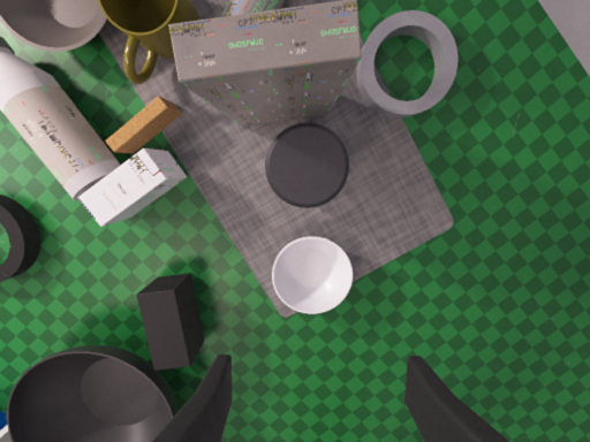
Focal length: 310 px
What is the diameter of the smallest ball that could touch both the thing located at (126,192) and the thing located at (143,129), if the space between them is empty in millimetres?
21
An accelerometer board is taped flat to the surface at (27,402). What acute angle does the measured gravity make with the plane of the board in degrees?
25
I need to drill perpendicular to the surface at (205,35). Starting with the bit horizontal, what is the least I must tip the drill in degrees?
90
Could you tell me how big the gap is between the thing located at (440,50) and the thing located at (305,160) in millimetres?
66
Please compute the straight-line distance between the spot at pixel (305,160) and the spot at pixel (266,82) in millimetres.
82
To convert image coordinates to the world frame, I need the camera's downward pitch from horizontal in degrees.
80
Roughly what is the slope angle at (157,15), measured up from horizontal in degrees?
0
